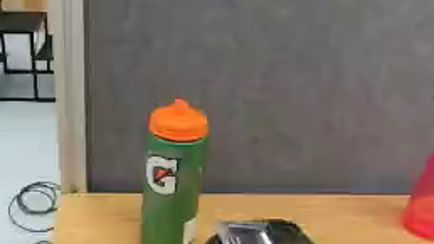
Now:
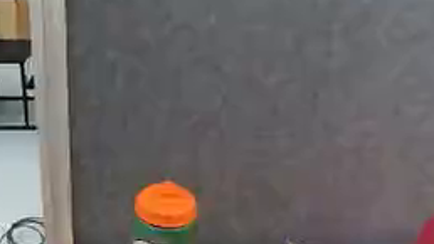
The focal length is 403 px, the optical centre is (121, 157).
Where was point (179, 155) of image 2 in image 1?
[190, 90]
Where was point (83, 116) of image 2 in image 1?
[98, 49]
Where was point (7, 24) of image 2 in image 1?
out of view
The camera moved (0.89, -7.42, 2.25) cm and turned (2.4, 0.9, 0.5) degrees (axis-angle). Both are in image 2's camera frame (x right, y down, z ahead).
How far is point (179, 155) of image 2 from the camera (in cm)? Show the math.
In image 1: (190, 90)
Lens distortion: small
Without the rotation = (190, 90) rotated by (-2.4, -0.9, -0.5) degrees = (183, 107)
Disparity in y = 107 − 155 = -48 px
Pixels from centre = 107 − 157 = -50 px
Depth = (focal length × move down − pixels from centre × move ahead) / disparity = (403 × (-7.42) − (-50) × 2.25) / (-48) = (-2990.26 − (-112.5)) / (-48) = -2877.76 / (-48) = 60.0 cm
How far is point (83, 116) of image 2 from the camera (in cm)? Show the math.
In image 1: (98, 49)
Lens distortion: small
Without the rotation = (98, 49) rotated by (-2.4, -0.9, -0.5) degrees = (91, 67)
Disparity in y = 67 − 116 = -49 px
Pixels from centre = 67 − 157 = -90 px
Depth = (focal length × move down − pixels from centre × move ahead) / disparity = (403 × (-7.42) − (-90) × 2.25) / (-49) = (-2990.26 − (-202.5)) / (-49) = -2787.76 / (-49) = 56.9 cm
